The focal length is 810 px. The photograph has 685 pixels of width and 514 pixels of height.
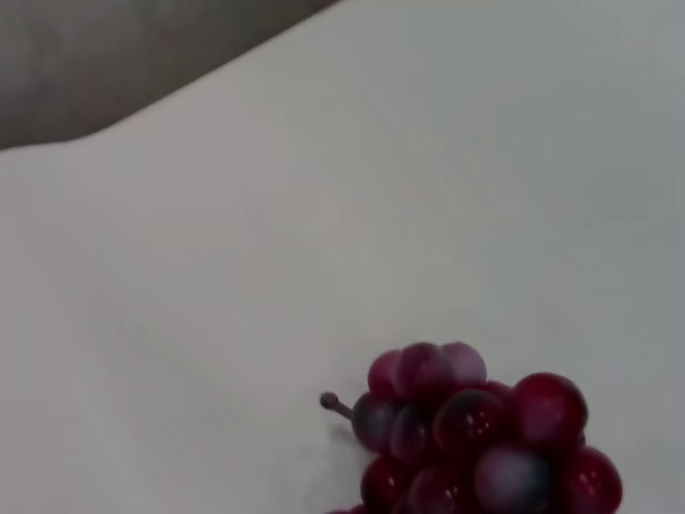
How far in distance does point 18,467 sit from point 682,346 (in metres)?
0.216

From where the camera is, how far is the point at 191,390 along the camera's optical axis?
0.271 m

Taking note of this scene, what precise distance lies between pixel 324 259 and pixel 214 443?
0.078m

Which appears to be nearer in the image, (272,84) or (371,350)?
(371,350)

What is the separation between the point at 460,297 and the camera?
0.279 m

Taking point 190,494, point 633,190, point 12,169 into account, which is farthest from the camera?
point 12,169

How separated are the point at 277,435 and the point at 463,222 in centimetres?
10.3

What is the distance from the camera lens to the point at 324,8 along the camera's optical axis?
0.404 m

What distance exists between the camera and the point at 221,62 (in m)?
0.394

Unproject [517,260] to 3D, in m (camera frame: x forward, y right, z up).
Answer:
(0.285, 0.060, -0.001)

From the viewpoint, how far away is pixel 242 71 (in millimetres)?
359

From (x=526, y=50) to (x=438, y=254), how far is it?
0.110 metres

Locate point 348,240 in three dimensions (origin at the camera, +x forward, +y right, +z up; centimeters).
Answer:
(30.0, 0.2, 0.6)

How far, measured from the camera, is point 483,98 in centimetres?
33.2

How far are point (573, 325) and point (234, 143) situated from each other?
0.504 ft

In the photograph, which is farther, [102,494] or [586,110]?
[586,110]

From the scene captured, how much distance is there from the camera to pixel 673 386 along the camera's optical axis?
0.252 metres

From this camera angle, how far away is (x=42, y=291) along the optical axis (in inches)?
12.06

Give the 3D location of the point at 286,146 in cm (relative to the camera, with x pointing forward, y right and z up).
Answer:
(33.2, -2.3, 4.5)

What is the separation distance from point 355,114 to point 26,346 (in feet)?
0.515

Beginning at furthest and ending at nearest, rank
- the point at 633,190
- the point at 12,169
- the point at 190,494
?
the point at 12,169, the point at 633,190, the point at 190,494

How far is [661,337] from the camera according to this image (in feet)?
0.858
